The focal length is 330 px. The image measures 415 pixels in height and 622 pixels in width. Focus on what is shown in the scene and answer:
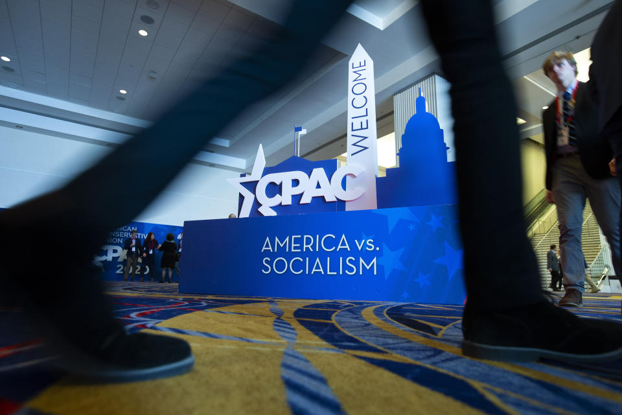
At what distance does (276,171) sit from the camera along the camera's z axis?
168 inches

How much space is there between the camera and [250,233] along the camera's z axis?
2.80m

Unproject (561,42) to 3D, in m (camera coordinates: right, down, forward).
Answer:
(4.28, -2.82, 5.71)

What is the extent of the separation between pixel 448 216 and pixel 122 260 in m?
9.32

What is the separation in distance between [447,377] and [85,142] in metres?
11.9

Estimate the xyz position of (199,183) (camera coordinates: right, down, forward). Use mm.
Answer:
(-3909, -832, 11750)

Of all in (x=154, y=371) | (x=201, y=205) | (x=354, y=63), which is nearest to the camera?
(x=154, y=371)

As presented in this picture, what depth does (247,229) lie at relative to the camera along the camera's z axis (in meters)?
2.83

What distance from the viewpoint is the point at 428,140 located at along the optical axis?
3736 millimetres

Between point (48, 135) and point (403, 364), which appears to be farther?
point (48, 135)

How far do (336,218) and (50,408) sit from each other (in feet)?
7.66

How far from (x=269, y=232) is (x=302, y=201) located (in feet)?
3.58

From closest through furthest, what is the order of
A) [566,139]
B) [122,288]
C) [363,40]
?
1. [566,139]
2. [122,288]
3. [363,40]

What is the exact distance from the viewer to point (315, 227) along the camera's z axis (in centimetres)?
265

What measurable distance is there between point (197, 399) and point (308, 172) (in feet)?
11.7

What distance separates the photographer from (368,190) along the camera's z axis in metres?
3.76

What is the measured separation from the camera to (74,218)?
0.45m

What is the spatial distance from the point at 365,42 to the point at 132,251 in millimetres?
7299

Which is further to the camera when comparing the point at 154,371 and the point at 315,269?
the point at 315,269

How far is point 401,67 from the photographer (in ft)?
23.6

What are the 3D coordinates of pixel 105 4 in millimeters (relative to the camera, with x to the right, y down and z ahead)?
(-3626, -3580, 5906)

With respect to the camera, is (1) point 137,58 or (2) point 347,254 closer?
(2) point 347,254

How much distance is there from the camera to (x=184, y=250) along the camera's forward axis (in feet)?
9.81
